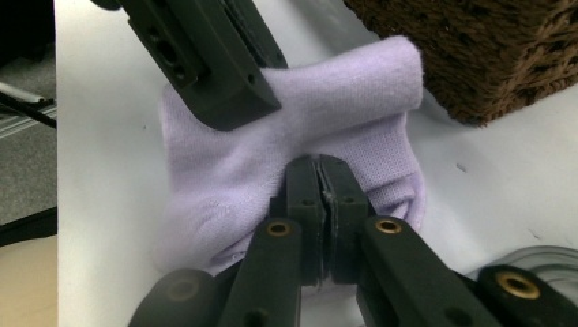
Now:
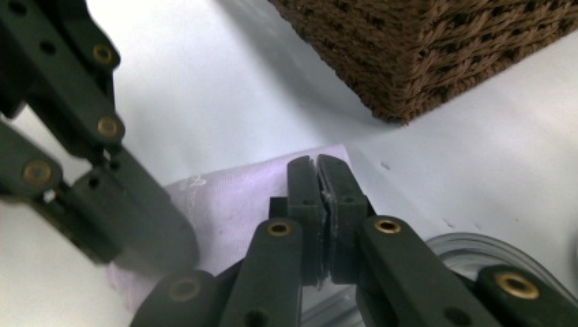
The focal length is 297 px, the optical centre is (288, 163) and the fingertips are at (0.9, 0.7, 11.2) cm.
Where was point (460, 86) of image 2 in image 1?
[549, 88]
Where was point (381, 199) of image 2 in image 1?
[456, 203]
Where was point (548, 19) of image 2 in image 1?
out of view
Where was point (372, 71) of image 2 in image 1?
[458, 66]
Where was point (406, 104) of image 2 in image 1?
[493, 103]
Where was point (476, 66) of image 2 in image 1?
[571, 67]
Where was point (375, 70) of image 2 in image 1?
[462, 65]
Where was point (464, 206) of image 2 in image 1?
[553, 217]
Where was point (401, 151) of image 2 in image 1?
[479, 153]
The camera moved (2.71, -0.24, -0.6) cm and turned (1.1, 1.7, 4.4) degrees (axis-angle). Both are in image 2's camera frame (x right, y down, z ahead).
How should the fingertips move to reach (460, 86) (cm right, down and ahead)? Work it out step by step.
Same point in image 1: (549, 88)
Lens distortion: small
Corrected for the turn = (549, 88) rotated by (-1.1, -1.7, -4.4) degrees = (526, 77)
Disparity in x = 526 - 460 = 66 px
Pixels from centre = 526 - 288 = 238 px
Depth = (focal length * move right - pixels from centre * move ahead) / disparity = (297 * 2.71 - 238 * (-0.6)) / 66 = (804.87 - (-142.8)) / 66 = 947.67 / 66 = 14.4 cm
Right of the camera = (x - centre x) * depth / focal length = (460 - 288) * 14.4 / 297 = 8.3 cm
Down from the camera = (y - centre y) * depth / focal length = (86 - 163) * 14.4 / 297 = -3.7 cm
From the fingertips = (right, down, depth) - fingertips = (8.3, -3.7, 14.4) - (0.9, 0.7, 11.2) = (7.4, -4.4, 3.2) cm
Between the fingers? no
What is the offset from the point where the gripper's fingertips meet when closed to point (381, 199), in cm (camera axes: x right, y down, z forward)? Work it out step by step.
Same point in image 1: (456, 203)
Lens distortion: small
Corrected for the turn = (456, 203) rotated by (-1.1, -1.7, -4.4) degrees = (448, 196)
Disparity in x = 448 - 381 = 67 px
Pixels from centre = 448 - 288 = 160 px
Depth = (focal length * move right - pixels from centre * move ahead) / disparity = (297 * 2.71 - 160 * (-0.6)) / 67 = (804.87 - (-96)) / 67 = 900.87 / 67 = 13.4 cm
Right of the camera = (x - centre x) * depth / focal length = (381 - 288) * 13.4 / 297 = 4.2 cm
Down from the camera = (y - centre y) * depth / focal length = (199 - 163) * 13.4 / 297 = 1.6 cm
From the fingertips = (right, down, depth) - fingertips = (4.2, 1.6, 13.4) - (0.9, 0.7, 11.2) = (3.3, 0.9, 2.2) cm
Between the fingers? no
